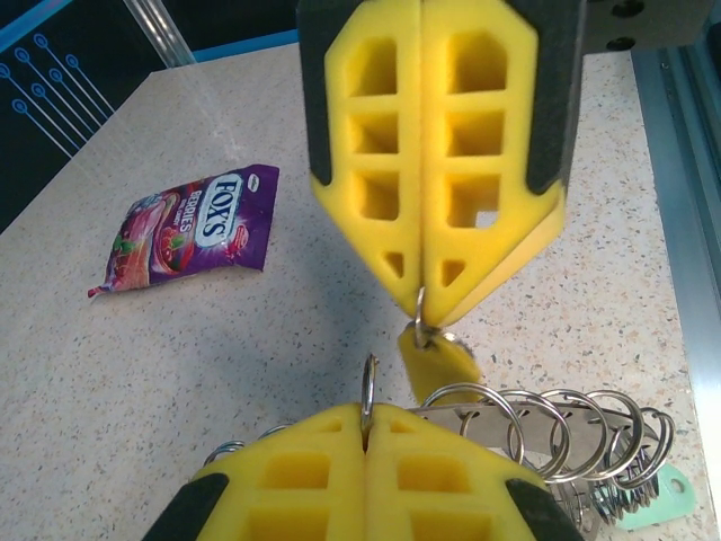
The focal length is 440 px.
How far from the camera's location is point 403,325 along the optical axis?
291 mm

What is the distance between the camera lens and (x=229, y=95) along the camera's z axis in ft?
1.960

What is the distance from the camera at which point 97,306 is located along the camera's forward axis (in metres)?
0.402

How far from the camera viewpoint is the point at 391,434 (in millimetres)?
76

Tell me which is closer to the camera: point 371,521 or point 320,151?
point 371,521

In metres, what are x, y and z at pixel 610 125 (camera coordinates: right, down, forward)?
(0.199, -0.115, 0.346)

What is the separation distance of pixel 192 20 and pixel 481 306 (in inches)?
28.85

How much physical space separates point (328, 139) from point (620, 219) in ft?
0.886

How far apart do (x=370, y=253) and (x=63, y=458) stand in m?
0.331

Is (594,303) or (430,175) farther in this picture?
(594,303)

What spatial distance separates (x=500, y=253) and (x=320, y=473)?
0.163 ft

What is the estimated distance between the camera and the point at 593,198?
1.006 ft

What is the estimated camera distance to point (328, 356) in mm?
294

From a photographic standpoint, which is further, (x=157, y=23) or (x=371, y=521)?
(x=157, y=23)

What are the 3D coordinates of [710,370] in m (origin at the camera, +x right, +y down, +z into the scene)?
(0.178, 0.051, 0.220)

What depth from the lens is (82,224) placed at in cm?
50.0

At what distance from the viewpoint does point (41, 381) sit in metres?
0.362
